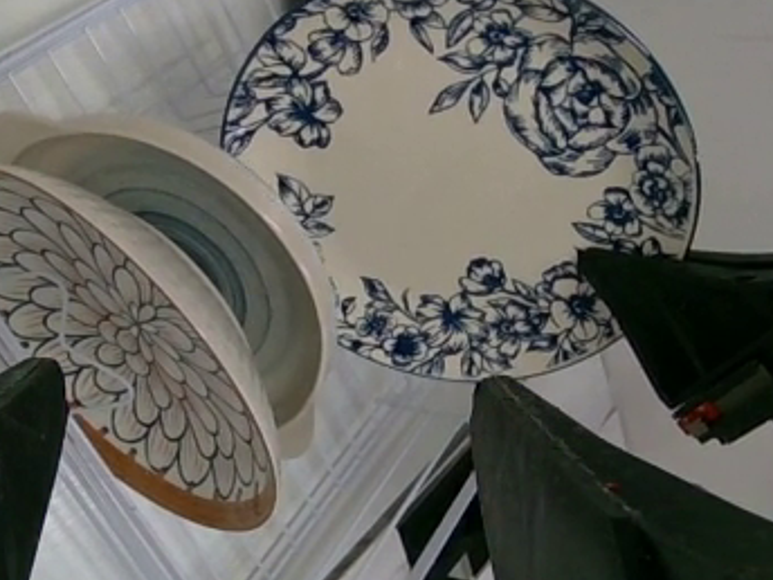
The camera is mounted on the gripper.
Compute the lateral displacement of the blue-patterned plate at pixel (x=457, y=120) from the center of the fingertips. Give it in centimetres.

right 7.5

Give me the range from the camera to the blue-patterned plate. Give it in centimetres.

39.7

